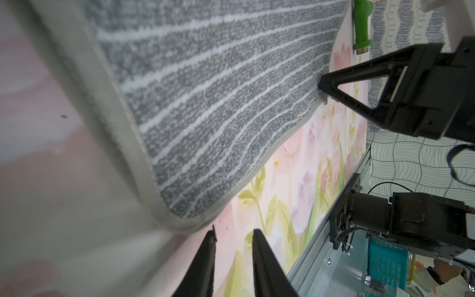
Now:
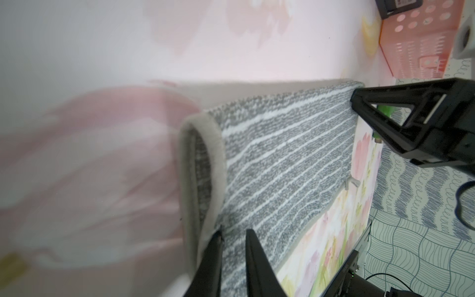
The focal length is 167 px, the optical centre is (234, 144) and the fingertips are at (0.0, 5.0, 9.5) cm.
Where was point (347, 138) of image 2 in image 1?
[316, 45]
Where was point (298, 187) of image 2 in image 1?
[259, 91]
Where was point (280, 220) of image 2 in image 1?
[243, 128]
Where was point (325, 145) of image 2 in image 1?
[285, 46]
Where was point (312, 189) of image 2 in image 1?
[281, 97]
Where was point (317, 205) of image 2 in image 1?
[291, 115]
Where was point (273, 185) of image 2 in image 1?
[223, 81]
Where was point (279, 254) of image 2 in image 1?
[248, 164]
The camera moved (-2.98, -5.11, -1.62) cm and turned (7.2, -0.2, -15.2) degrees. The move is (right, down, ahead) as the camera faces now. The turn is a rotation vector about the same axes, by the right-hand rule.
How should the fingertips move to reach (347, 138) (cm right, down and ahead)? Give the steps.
In image 1: (316, 45)
Lens distortion: small, but non-square pixels can throw off triangulation
Depth by eye ≈ 22.5 cm
Right of the camera = (x − centre x) × depth ÷ focal length = (347 − 234) × 22.5 ÷ 167 = 15.2 cm
Down from the camera = (y − centre y) × depth ÷ focal length = (138 − 144) × 22.5 ÷ 167 = -0.8 cm
Offset = (right, down, depth) − fingertips = (15.2, -0.8, 22.5) − (0.0, 5.0, 9.5) = (15.2, -5.8, 13.0) cm
Between the fingers? no
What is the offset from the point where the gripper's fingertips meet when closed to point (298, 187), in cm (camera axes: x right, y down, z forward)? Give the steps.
In image 1: (259, 91)
Lens distortion: small, but non-square pixels can throw off triangulation
Depth by eye ≈ 14.5 cm
Right of the camera ≈ 5.5 cm
Down from the camera ≈ 3.5 cm
Offset = (right, down, depth) − fingertips = (5.5, 3.5, 14.5) − (0.0, 5.0, 9.5) = (5.5, -1.5, 5.0) cm
Between the fingers? no
